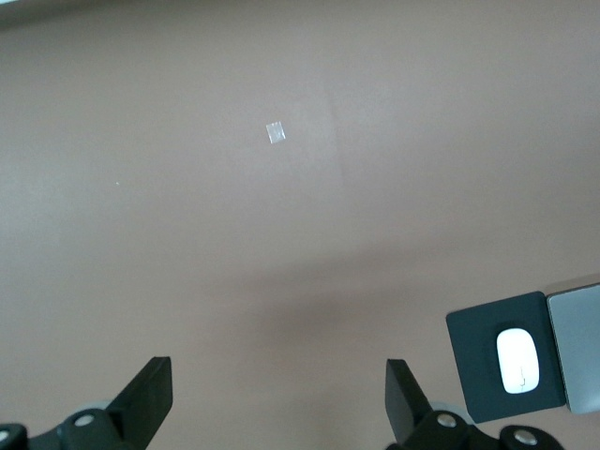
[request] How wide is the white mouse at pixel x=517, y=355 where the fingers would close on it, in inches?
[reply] ~2.2 inches
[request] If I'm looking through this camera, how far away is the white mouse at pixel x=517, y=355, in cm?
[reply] ~59.0 centimetres
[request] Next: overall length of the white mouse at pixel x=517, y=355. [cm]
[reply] ~11.1 centimetres
